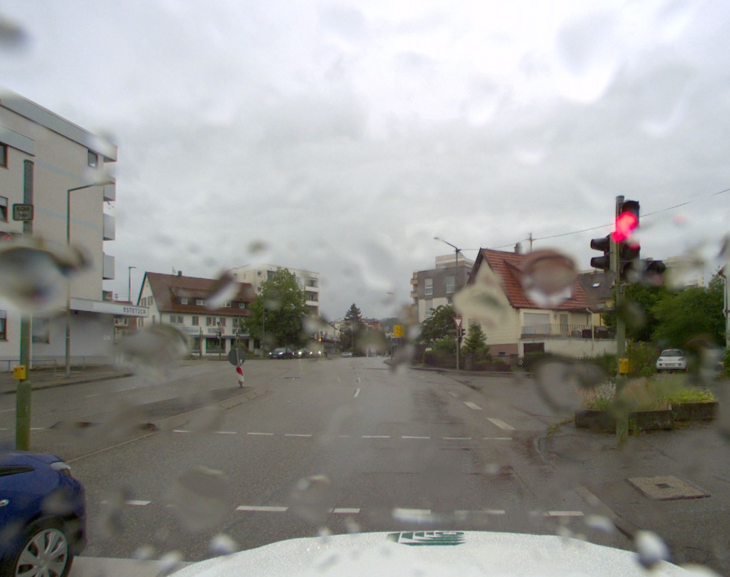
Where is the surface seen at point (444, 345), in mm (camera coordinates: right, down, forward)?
(6305, 4403, 36894)

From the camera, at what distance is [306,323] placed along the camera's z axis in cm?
7719

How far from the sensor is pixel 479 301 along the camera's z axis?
123ft

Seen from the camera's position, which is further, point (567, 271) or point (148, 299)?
point (148, 299)

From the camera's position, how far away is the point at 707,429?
22.7 feet

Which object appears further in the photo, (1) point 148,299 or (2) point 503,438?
(1) point 148,299

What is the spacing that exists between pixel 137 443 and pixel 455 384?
13348mm

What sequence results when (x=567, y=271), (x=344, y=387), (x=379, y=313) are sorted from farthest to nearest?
(x=379, y=313) > (x=567, y=271) > (x=344, y=387)

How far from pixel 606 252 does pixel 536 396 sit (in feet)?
27.6

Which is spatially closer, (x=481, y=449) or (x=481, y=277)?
(x=481, y=449)

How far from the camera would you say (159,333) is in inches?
2901

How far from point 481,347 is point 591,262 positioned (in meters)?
26.1

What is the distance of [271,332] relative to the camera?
74.0 metres

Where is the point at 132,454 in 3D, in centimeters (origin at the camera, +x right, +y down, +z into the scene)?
(-333, 238, 713)

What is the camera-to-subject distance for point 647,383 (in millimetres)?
7753

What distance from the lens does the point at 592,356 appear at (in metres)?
26.0

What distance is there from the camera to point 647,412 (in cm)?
721

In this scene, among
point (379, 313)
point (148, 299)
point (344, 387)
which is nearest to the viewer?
point (344, 387)

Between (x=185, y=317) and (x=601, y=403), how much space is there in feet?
247

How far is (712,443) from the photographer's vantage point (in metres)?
5.96

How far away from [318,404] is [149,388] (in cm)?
858

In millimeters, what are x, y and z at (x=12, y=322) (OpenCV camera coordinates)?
(-18201, 1927, 27295)

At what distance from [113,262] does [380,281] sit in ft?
112
